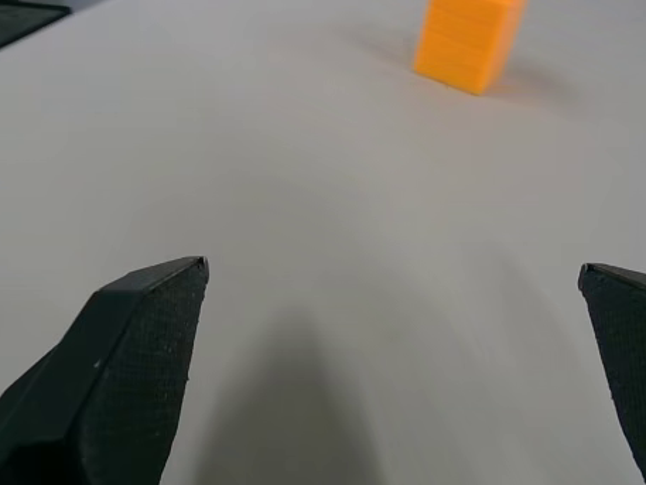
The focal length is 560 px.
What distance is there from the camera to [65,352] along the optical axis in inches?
2.65

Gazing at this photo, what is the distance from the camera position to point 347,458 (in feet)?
0.36

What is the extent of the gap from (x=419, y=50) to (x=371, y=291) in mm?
135

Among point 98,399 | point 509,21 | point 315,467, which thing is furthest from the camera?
point 509,21

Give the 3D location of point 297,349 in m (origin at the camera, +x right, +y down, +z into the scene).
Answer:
(-0.006, 0.025, 0.127)

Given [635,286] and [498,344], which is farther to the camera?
[498,344]

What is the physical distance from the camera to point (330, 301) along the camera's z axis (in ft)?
0.46

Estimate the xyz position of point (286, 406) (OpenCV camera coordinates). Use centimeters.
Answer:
(-0.8, 3.4, 11.7)

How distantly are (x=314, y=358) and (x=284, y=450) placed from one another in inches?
0.90

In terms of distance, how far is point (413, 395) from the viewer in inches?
4.78

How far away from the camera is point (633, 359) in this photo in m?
0.08

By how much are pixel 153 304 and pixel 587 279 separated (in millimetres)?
76

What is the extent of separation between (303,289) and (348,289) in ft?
0.04

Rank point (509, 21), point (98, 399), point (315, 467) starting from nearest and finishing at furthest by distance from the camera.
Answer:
point (98, 399), point (315, 467), point (509, 21)

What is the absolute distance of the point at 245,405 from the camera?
11.6cm

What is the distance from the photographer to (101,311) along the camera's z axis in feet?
0.24

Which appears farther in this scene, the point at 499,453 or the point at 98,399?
the point at 499,453

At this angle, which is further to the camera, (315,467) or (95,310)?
(315,467)

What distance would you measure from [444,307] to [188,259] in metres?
0.07

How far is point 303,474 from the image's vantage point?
107 millimetres

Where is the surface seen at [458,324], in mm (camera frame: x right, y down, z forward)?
(34, 20, 136)

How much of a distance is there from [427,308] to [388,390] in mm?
27

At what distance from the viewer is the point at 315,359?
0.414 ft
